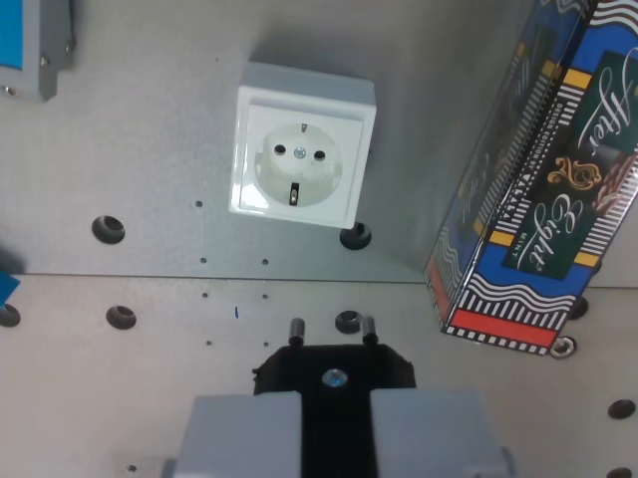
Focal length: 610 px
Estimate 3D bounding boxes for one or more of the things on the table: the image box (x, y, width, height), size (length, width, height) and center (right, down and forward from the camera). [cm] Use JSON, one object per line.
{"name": "white power socket", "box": [229, 63, 147, 165], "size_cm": [6.0, 5.9, 5.1], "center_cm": [-0.8, -4.7, 29.3]}

